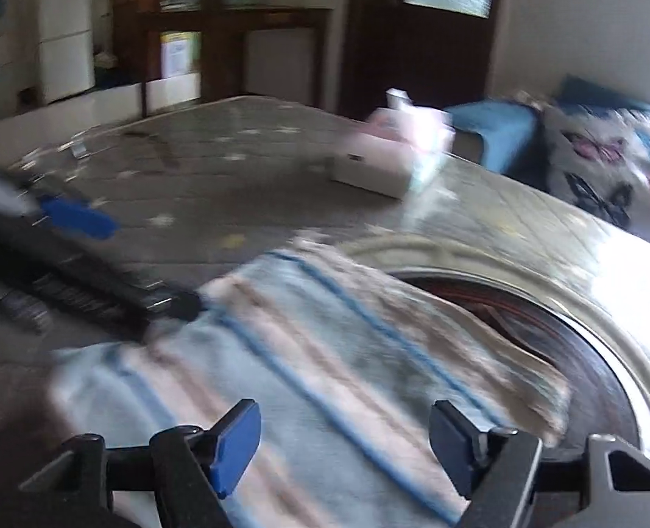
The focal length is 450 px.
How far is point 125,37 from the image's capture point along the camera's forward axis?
3848mm

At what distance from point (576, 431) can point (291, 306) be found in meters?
0.18

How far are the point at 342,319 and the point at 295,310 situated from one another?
1.05 inches

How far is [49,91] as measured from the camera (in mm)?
3397

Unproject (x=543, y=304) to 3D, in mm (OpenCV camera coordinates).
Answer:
(167, 29, 317)

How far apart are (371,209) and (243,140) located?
0.23 meters

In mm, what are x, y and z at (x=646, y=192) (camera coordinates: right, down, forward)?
(967, -238, 1108)

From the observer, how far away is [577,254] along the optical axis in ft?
1.25

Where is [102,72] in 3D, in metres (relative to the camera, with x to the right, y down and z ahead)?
(-2.256, -1.982, 3.910)

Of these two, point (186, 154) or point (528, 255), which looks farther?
point (186, 154)

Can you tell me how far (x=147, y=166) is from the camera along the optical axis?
47.5 cm

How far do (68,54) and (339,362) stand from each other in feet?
14.52

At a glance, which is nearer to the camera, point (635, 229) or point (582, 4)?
point (635, 229)

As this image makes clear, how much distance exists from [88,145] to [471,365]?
51.9 cm

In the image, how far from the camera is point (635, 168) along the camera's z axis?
114.4cm

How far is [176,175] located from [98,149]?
0.509ft

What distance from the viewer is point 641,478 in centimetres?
6.1

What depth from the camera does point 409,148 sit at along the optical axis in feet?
1.33

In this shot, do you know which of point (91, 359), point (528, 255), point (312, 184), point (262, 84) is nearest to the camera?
point (91, 359)

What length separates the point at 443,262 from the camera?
0.35 metres

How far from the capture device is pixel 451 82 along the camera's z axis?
208.2cm

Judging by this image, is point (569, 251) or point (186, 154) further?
point (186, 154)

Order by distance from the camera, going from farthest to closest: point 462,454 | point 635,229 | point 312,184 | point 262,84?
point 262,84, point 635,229, point 312,184, point 462,454
